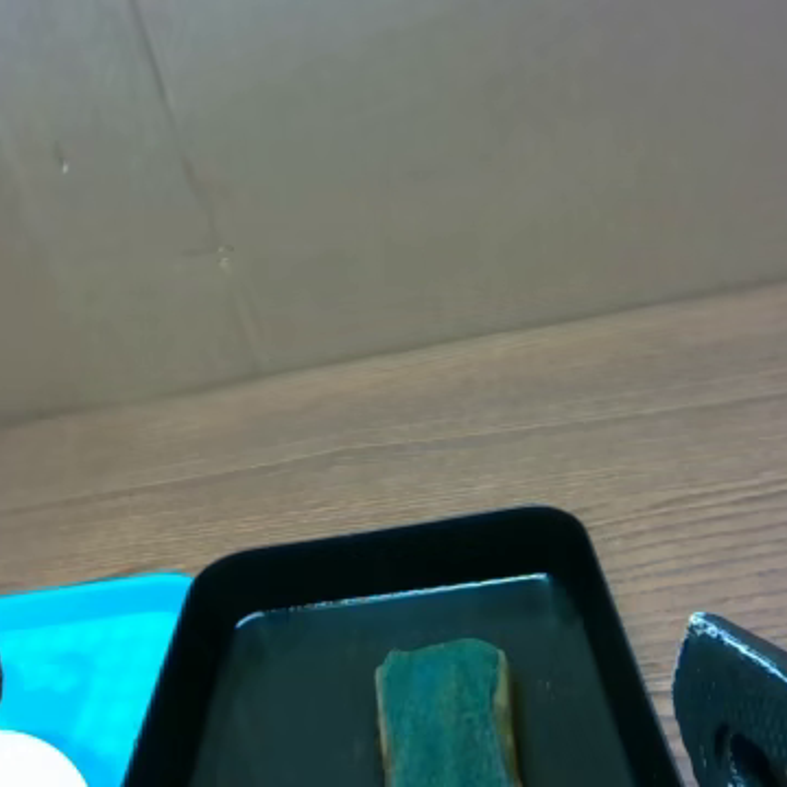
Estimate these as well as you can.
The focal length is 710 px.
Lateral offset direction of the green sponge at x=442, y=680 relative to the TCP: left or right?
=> right
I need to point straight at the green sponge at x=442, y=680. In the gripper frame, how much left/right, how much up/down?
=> right by 0.043m, down by 0.148m
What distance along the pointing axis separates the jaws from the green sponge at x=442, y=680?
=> 0.134m
